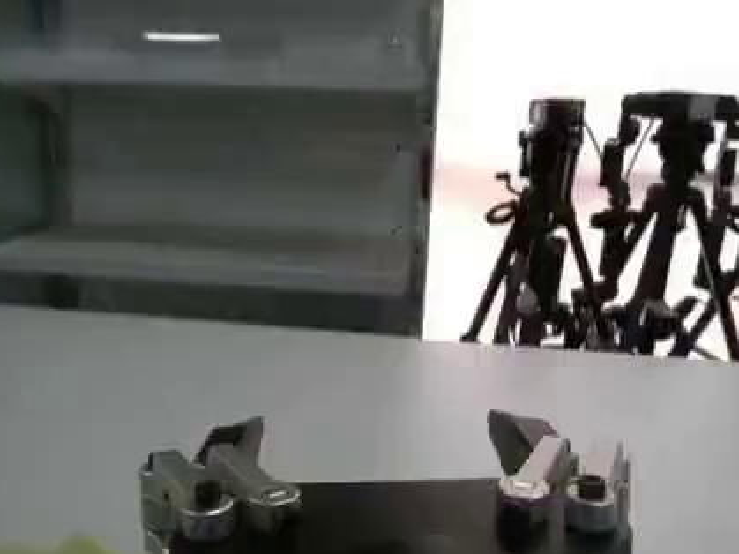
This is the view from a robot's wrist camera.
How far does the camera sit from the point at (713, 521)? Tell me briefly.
From the viewpoint of this photo, the point at (713, 521) is 1.1ft away.
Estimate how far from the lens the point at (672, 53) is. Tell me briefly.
The distance between the lens and the point at (672, 53) is 4.8ft.
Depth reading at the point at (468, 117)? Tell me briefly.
The range from the camera to the point at (468, 117) is 4.6ft.
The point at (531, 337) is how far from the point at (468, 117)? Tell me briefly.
The real-world distance between the point at (468, 117) and the point at (531, 337) is approximately 1.9ft.
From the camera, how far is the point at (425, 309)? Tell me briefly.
The camera sees the point at (425, 309) at a depth of 4.9ft.
